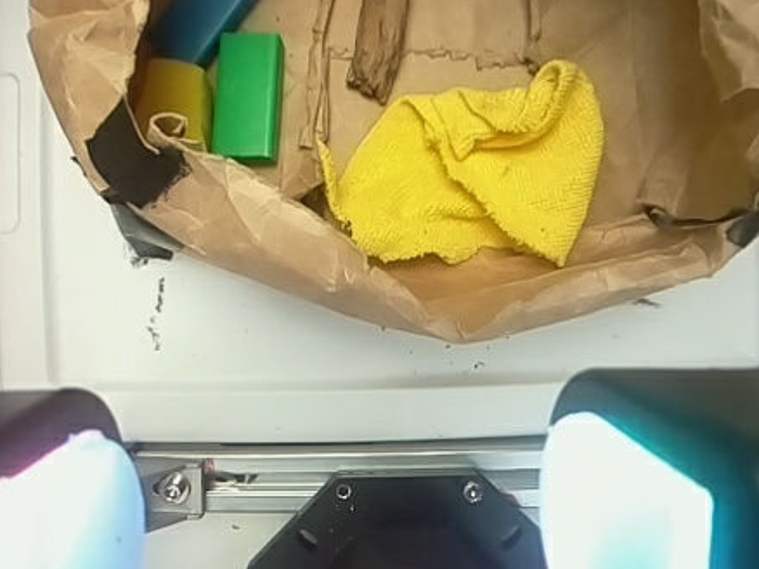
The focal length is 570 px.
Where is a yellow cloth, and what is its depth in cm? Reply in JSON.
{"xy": [472, 179], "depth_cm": 25.4}
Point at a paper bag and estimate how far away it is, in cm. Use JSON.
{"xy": [312, 255], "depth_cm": 15.3}
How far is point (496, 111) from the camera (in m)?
0.25
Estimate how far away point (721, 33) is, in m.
0.18
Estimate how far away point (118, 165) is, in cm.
16.3
